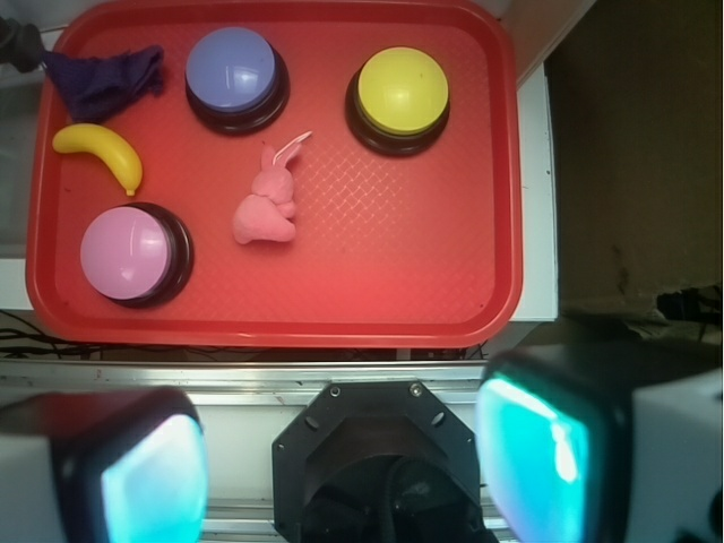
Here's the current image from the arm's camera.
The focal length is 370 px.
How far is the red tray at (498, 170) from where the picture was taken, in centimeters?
31.2 centimeters.
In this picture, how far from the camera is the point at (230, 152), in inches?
12.2 inches.
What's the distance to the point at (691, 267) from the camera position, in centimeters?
26.6 centimeters.
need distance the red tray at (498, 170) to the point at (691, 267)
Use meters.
0.169 meters.
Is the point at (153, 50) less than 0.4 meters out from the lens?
Yes.
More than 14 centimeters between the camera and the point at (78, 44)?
Yes.
